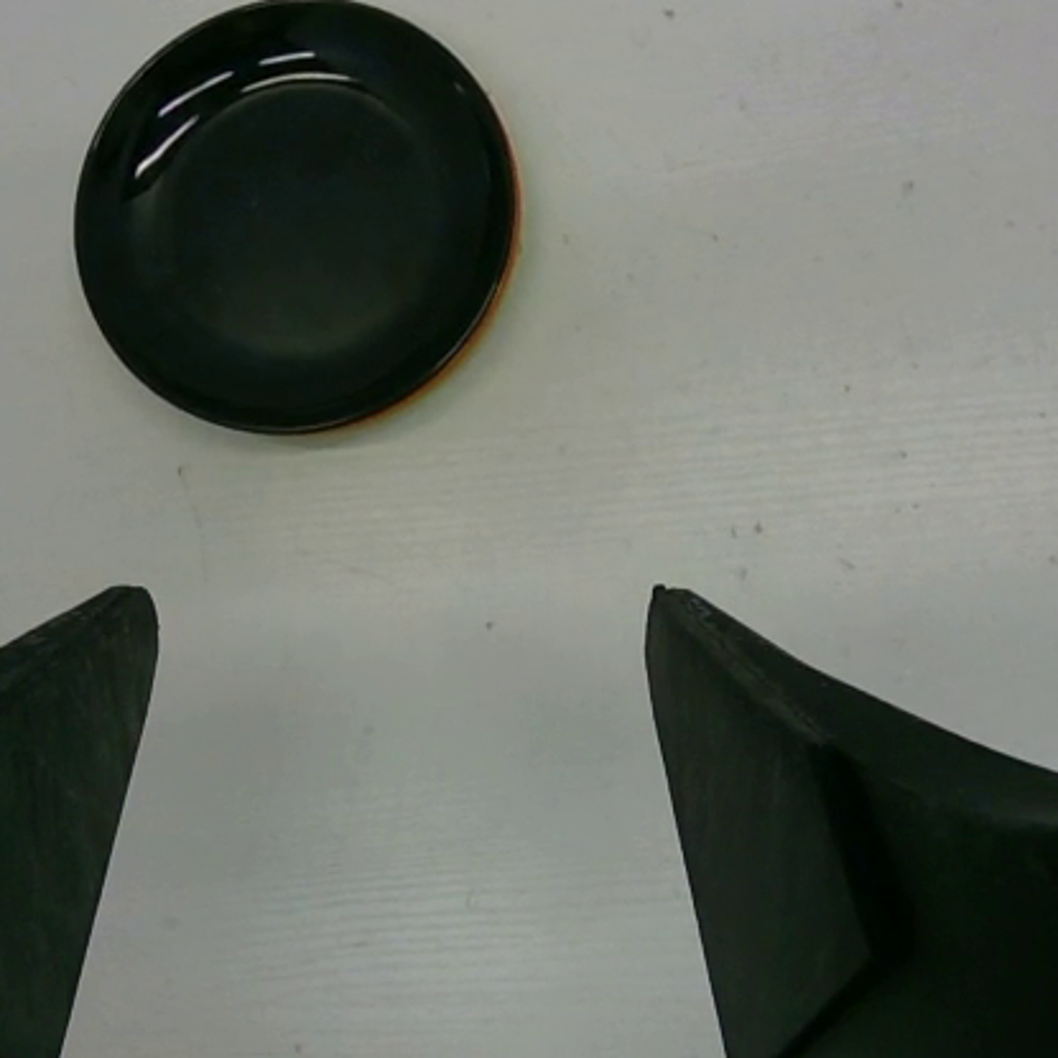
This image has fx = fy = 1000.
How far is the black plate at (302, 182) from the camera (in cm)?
33.2
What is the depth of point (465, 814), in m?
0.334
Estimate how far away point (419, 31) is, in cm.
32.9
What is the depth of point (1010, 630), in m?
0.312
